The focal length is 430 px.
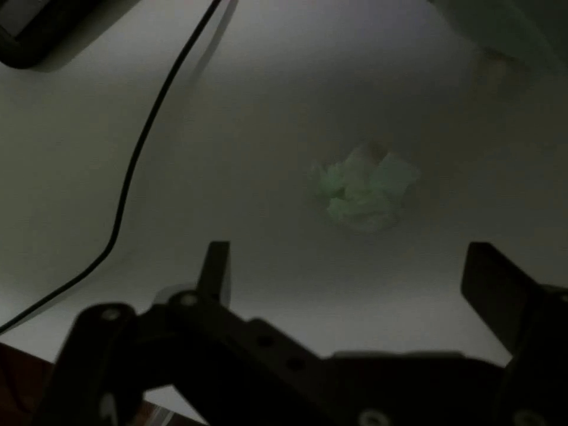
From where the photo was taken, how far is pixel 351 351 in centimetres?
32.9

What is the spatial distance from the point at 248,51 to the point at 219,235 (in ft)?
0.378

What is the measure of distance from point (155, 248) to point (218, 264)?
6.11 inches

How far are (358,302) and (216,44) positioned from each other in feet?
0.652

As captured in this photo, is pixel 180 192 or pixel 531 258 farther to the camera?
pixel 531 258

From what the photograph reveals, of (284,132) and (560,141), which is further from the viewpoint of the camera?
(560,141)

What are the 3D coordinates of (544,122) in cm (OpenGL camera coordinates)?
(17.7, 6.1, -30.5)

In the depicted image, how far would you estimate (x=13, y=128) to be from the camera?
0.242 m

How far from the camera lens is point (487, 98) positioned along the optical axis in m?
0.292

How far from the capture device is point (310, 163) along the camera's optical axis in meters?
0.281

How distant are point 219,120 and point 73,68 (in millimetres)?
86

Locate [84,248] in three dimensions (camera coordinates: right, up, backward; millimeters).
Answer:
(-127, -23, -270)

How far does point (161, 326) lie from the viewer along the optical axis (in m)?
0.111

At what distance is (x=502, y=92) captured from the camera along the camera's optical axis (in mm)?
293

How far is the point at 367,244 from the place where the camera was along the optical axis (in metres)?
0.307

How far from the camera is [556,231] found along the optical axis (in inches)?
13.10
